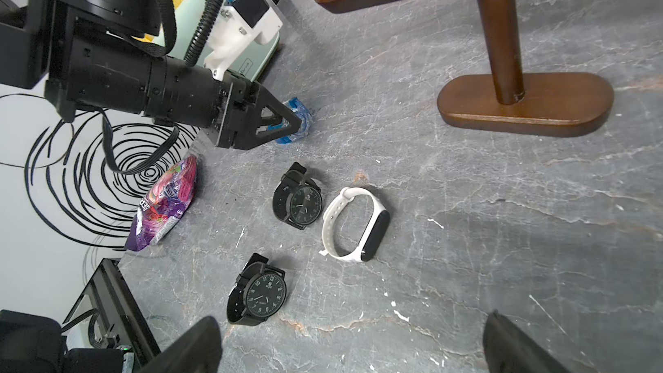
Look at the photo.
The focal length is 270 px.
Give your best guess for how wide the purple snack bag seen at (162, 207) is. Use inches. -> 2.7 inches
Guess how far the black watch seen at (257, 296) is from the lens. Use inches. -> 10.2 inches
